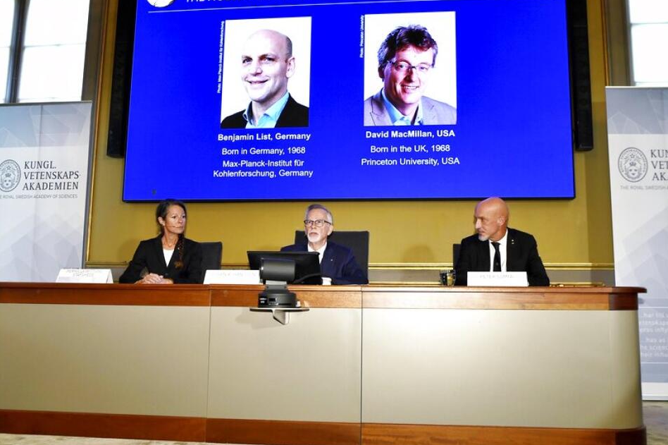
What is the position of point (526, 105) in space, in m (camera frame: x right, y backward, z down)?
(1.48, -4.68, -0.90)

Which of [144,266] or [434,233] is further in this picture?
[434,233]

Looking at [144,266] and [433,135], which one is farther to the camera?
[433,135]

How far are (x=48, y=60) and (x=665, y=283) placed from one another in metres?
5.94

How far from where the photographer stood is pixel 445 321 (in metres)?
2.85

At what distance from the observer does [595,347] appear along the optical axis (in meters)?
2.76

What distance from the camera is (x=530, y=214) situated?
4752mm

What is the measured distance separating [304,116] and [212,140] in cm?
78

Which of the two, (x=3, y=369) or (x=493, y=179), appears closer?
(x=3, y=369)

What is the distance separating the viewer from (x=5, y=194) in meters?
5.13

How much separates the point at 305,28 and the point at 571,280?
2.90 m

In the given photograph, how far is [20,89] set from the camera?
6225mm

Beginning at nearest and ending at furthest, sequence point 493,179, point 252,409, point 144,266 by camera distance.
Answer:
point 252,409
point 144,266
point 493,179

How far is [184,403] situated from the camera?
9.56 ft

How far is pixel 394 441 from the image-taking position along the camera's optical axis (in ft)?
9.14

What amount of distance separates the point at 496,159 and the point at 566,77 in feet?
2.70

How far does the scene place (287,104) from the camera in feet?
16.2

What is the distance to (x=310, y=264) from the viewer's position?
9.72ft

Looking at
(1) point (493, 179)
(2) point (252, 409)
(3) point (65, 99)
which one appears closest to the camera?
(2) point (252, 409)

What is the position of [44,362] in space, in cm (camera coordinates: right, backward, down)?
(-142, -305, 68)

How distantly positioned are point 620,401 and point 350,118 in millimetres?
2898

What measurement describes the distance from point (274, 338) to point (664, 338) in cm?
295

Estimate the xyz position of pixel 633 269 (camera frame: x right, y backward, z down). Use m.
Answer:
(2.15, -4.38, 0.34)
